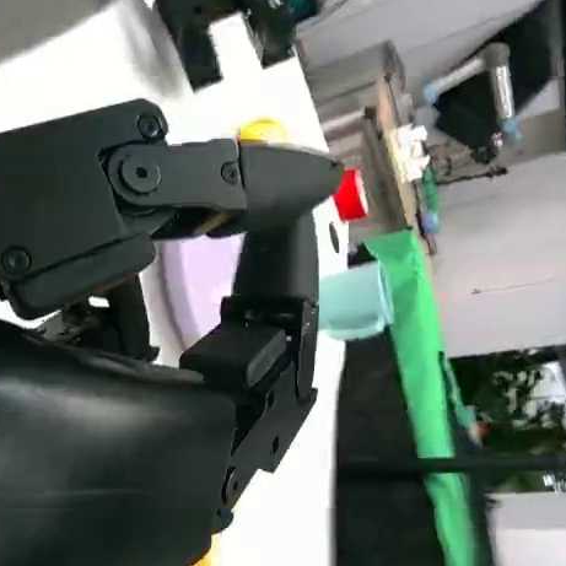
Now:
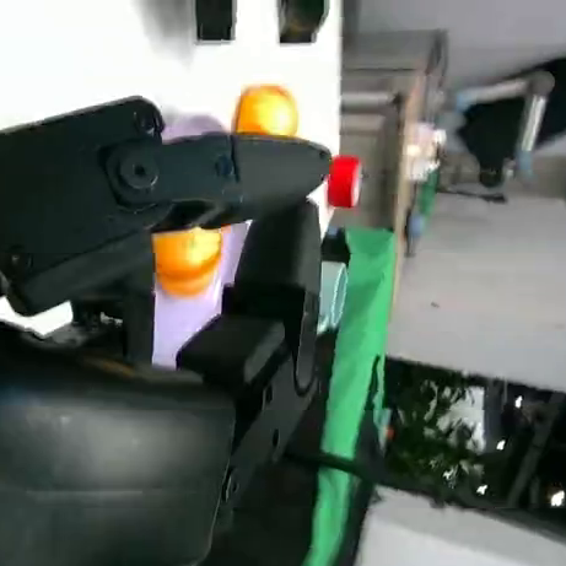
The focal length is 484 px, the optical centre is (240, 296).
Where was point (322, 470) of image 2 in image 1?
[429, 479]
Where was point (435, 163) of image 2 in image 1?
[425, 160]
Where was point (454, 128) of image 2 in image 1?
[431, 121]
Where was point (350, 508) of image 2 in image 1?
[469, 510]
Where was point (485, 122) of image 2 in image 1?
[458, 106]
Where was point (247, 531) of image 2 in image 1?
[375, 563]
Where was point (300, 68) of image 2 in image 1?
[277, 102]
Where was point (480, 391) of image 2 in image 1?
[555, 365]
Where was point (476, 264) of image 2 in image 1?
[502, 239]
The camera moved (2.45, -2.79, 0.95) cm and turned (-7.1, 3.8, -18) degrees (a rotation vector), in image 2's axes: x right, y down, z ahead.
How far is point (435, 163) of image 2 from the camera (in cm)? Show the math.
Same point in image 1: (425, 160)
Lens distortion: small
With the camera's turn undone = (425, 160) rotated by (7.1, -3.8, 18) degrees = (438, 159)
Parallax in y = 159 − 163 = -4 px, too small to triangulate
Depth ≈ 197.6 cm
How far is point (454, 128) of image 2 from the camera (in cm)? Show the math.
Same point in image 1: (431, 121)
Lens distortion: small
With the camera's turn undone = (431, 121) rotated by (7.1, -3.8, 18) degrees = (457, 122)
Parallax in y = 122 − 128 = -6 px, too small to triangulate
Depth ≈ 267.9 cm
